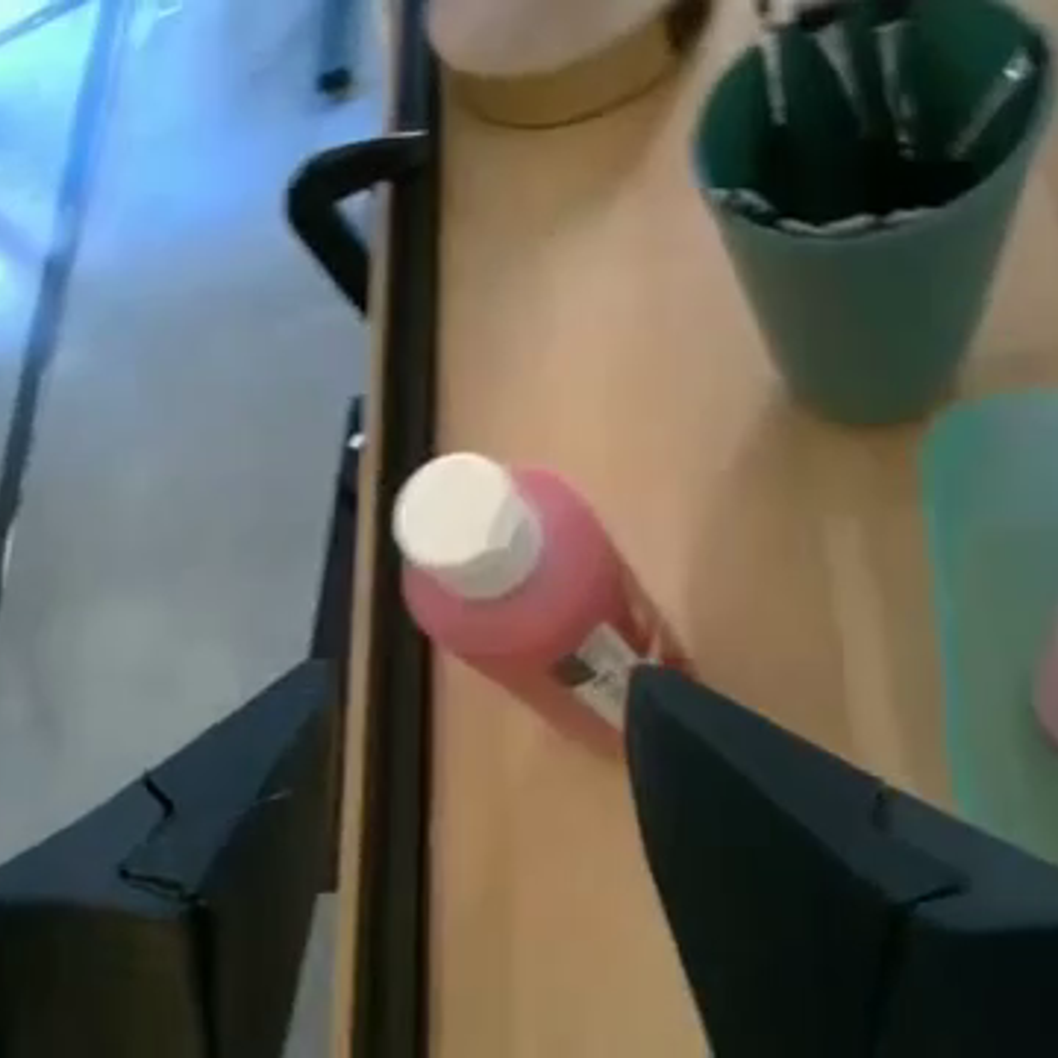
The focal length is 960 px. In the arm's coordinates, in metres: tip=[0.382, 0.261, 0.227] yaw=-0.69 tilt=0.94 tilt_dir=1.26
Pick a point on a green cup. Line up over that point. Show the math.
Green cup: at (868, 298)
Going straight down, the gripper lands at: (764, 921)
Gap right in the image ≈ 0.066 m
Gap up in the image ≈ 0.145 m
Image right, in the arm's axes = (cos(yaw), sin(yaw)) = (cos(-0.69), sin(-0.69)) = (0.771, -0.637)
Image up, in the arm's axes = (-sin(yaw), cos(yaw)) = (0.637, 0.771)
Move = gap right * image right + gap up * image up = 0.066 * (0.771, -0.637) + 0.145 * (0.637, 0.771) = (0.143, 0.070) m
Target = tip + move = (0.382, 0.261) + (0.143, 0.070) = (0.525, 0.331) m
Length of the move = sqrt(0.143^2 + 0.070^2) = 0.159 m
Lined up to begin with (within 0.02 m)? 0.159 >= 0.02, so no
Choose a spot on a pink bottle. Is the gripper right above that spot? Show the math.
Pink bottle: at (530, 603)
Going straight down, the gripper lands at: (764, 921)
Gap right in the image ≈ -0.022 m
Gap up in the image ≈ 0.055 m
Image right, in the arm's axes = (cos(yaw), sin(yaw)) = (cos(-0.69), sin(-0.69)) = (0.771, -0.637)
Image up, in the arm's axes = (-sin(yaw), cos(yaw)) = (0.637, 0.771)
Move = gap right * image right + gap up * image up = -0.022 * (0.771, -0.637) + 0.055 * (0.637, 0.771) = (0.018, 0.056) m
Target = tip + move = (0.382, 0.261) + (0.018, 0.056) = (0.400, 0.317) m
Length of the move = sqrt(0.018^2 + 0.056^2) = 0.059 m
Lined up (within 0.02 m)? 0.059 >= 0.02, so no
